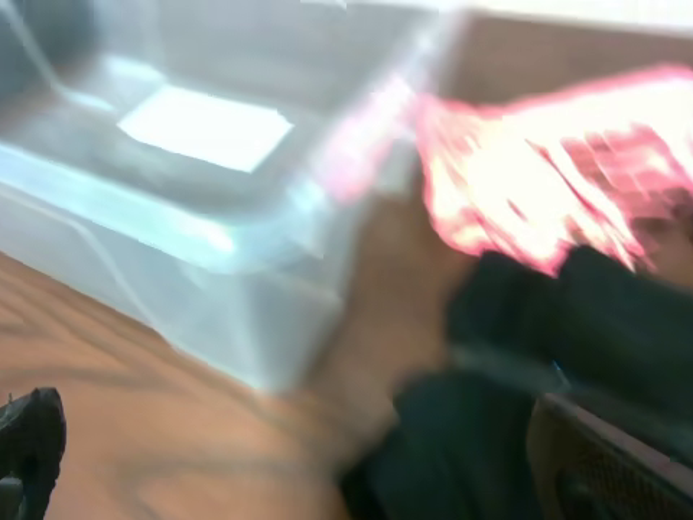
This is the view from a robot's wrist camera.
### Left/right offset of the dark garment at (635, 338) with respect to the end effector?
13.9 centimeters to the right

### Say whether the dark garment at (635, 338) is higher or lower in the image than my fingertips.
higher

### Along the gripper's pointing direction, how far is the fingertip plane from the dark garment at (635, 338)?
approx. 8.9 centimeters

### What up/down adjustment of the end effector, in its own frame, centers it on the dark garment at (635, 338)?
3.8 centimeters down

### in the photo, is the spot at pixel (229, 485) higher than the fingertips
no

